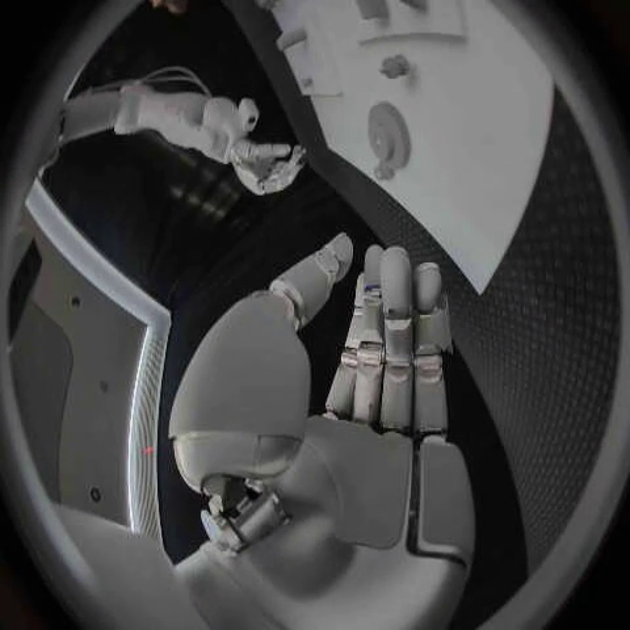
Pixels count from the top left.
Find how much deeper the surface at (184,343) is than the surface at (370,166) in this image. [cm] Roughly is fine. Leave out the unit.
98

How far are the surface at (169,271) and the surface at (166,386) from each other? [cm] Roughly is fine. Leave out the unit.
78

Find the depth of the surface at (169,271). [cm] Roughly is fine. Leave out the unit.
116

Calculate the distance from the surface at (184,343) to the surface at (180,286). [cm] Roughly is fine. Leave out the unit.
43

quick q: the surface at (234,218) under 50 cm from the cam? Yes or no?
no

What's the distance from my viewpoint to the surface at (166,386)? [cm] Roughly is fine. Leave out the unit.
115

